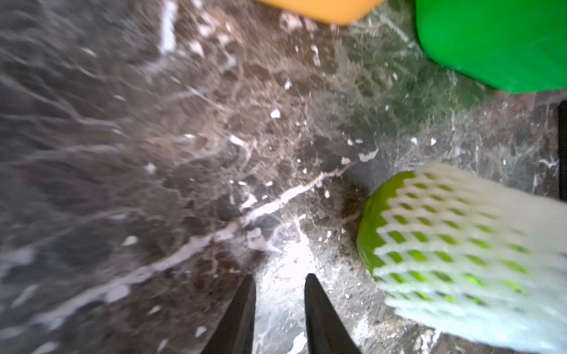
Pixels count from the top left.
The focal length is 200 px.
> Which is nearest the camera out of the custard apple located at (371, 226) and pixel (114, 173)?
pixel (114, 173)
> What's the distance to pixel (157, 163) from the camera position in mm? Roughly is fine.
94 mm
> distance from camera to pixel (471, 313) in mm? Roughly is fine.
83 mm
